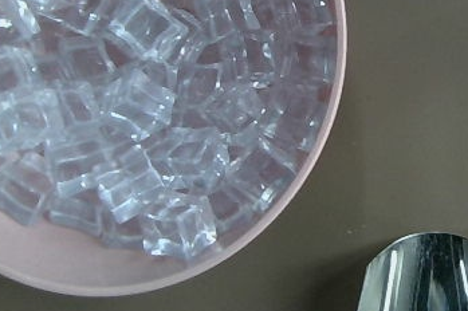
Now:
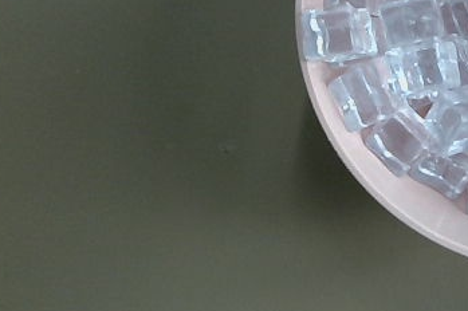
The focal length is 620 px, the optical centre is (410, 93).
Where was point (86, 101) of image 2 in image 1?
out of view
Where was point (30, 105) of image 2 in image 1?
out of view
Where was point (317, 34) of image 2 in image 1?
out of view
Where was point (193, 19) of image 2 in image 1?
out of view
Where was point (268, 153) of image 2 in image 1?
out of view
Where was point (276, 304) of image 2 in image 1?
out of view
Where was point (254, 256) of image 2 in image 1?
out of view
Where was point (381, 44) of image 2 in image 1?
out of view
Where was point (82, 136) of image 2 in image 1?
out of view
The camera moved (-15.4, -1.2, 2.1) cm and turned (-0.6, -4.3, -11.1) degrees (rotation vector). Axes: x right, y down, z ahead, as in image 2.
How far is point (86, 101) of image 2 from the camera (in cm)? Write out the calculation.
In image 1: out of view, so can't triangulate
Depth by eye: about 36.2 cm
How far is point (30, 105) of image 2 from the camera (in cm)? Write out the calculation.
In image 1: out of view, so can't triangulate
Depth by eye: about 36.6 cm
